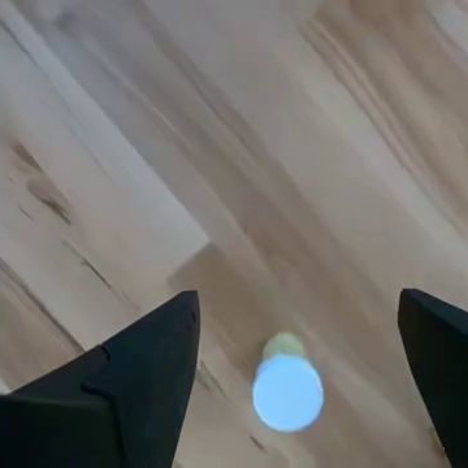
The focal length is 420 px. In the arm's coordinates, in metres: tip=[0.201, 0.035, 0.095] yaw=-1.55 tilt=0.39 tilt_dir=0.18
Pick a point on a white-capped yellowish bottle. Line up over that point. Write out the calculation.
White-capped yellowish bottle: pixel (285, 382)
Where the gripper would land: (299, 277)
Offset right in the image ≈ -0.006 m
Offset up in the image ≈ -0.034 m
Image right, in the arm's axes = (cos(yaw), sin(yaw)) = (cos(-1.55), sin(-1.55)) = (0.021, -1.000)
Image up, in the arm's axes = (-sin(yaw), cos(yaw)) = (1.000, 0.021)
Move = offset right × image right + offset up × image up = -0.006 × (0.021, -1.000) + (-0.034) × (1.000, 0.021) = (-0.034, 0.005) m
Goal = tip + move = (0.201, 0.035) + (-0.034, 0.005) = (0.167, 0.040) m
Length of the move = √((-0.034)² + 0.005²) = 0.034 m
Lined up before moving (within 0.02 m)? 0.034 ≥ 0.02, so no
